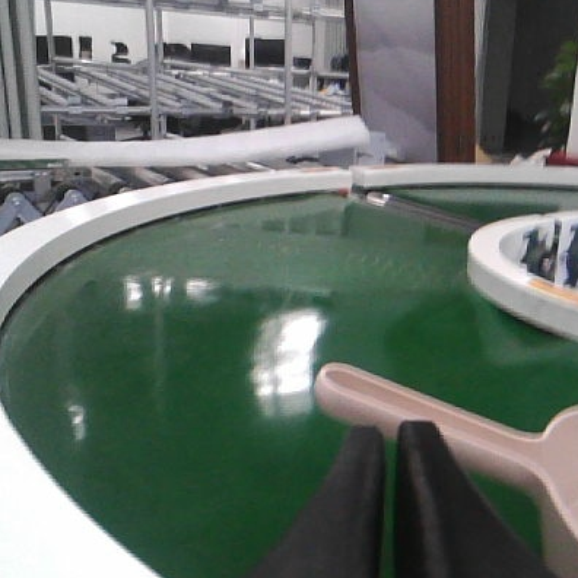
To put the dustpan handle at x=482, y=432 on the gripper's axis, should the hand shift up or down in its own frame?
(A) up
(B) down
B

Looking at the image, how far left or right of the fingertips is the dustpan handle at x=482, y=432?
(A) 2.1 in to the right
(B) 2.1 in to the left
A

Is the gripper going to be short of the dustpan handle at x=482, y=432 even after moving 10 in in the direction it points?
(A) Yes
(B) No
B

